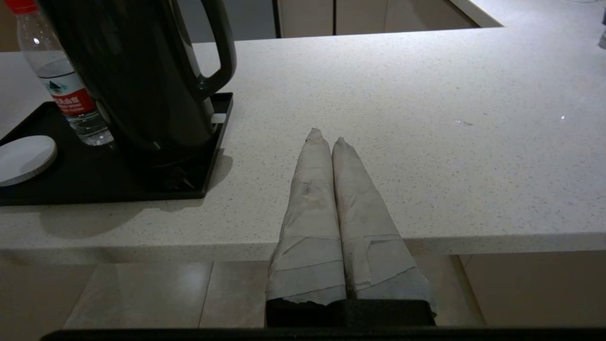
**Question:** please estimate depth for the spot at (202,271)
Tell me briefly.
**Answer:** The depth is 1213 mm.

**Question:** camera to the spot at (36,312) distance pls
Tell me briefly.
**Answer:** Its depth is about 984 mm.

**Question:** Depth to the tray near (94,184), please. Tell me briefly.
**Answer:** The camera is 402 mm from the tray near (94,184).

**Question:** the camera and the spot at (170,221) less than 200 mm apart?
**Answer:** No

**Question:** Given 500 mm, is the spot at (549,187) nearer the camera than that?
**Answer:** Yes

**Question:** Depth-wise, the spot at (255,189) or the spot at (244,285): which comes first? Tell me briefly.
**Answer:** The spot at (255,189), it seems.

